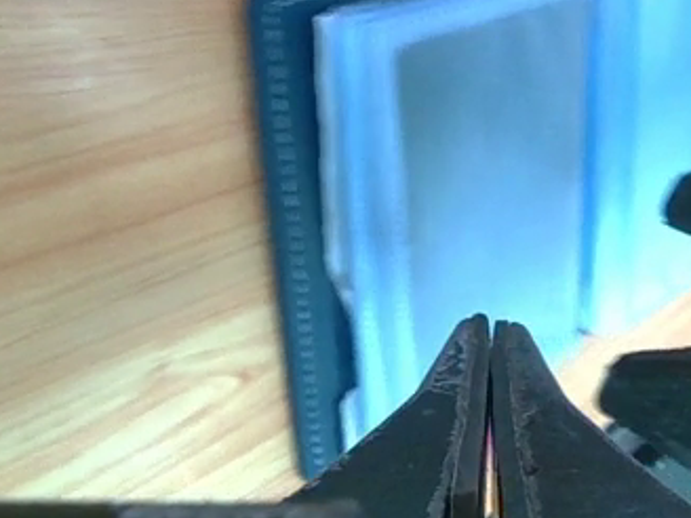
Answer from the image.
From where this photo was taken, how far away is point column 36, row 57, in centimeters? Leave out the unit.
13.5
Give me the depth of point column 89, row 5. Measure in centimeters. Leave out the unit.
13.6
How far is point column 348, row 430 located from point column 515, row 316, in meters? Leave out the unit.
0.045
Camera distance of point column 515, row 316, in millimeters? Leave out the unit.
201
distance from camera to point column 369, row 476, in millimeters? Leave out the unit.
86
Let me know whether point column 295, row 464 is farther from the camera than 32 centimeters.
no
